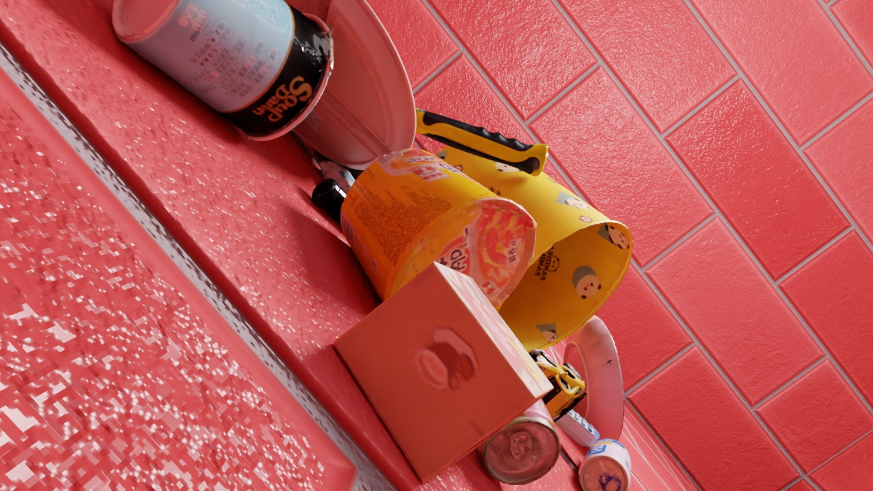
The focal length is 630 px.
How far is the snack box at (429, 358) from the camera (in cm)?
37.8
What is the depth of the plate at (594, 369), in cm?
91.8
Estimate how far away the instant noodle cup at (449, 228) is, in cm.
51.2
